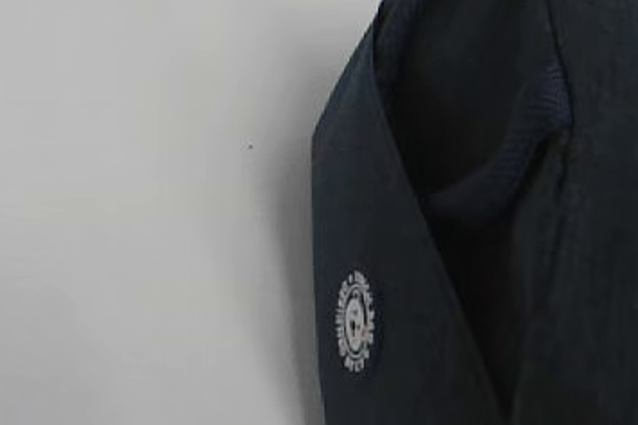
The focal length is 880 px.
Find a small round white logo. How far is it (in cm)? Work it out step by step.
Pixel: (355, 298)
Edges: (354, 271), (354, 372)
Size in pixels = 372 - 271 = 101 px
Real size ≈ 3.7 cm
Distance = focal length * real size / size in pixels = 880 * 3.7 / 101 = 32.2 cm
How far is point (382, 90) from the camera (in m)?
0.359
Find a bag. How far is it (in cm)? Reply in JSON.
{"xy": [606, 226], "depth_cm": 23.7}
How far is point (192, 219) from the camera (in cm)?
41.2
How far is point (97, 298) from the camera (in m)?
0.377
